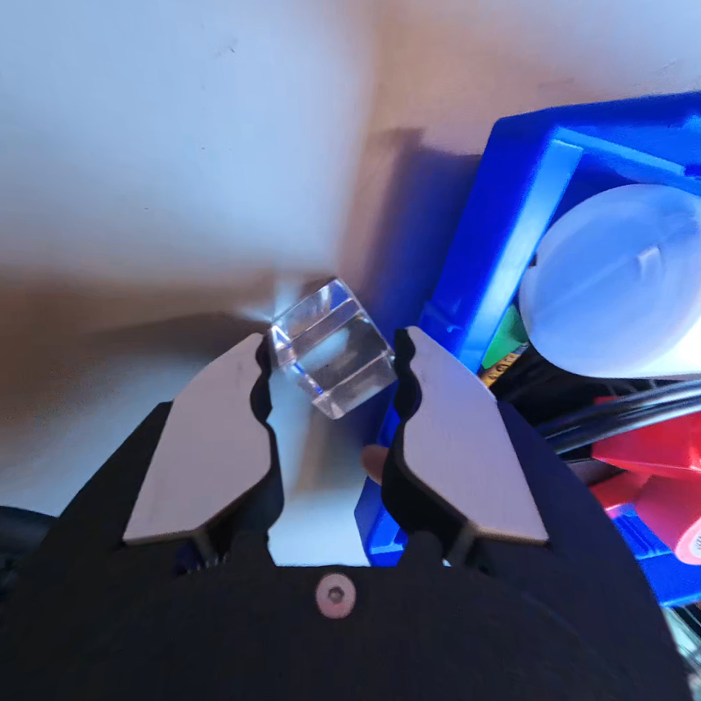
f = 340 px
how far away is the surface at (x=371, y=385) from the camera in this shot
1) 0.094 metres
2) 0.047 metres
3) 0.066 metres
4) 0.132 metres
4
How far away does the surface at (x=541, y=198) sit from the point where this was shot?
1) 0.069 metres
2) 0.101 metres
2
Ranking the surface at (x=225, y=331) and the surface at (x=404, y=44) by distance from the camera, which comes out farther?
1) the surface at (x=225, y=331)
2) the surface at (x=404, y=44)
1
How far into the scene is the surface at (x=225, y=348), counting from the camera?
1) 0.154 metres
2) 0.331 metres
1
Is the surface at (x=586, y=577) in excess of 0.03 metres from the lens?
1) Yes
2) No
1
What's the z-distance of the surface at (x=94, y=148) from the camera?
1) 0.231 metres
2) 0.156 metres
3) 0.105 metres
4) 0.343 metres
3
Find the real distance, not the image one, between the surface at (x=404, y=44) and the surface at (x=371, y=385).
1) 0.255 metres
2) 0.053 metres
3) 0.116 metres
3
